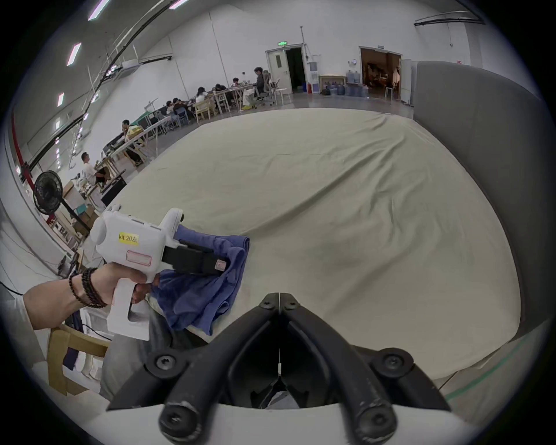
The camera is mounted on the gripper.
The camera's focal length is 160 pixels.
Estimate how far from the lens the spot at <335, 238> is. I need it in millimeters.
around 310 mm

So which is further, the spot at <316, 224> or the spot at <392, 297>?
the spot at <316, 224>

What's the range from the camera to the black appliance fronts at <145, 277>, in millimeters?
The camera can't see the black appliance fronts from here.

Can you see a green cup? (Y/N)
N

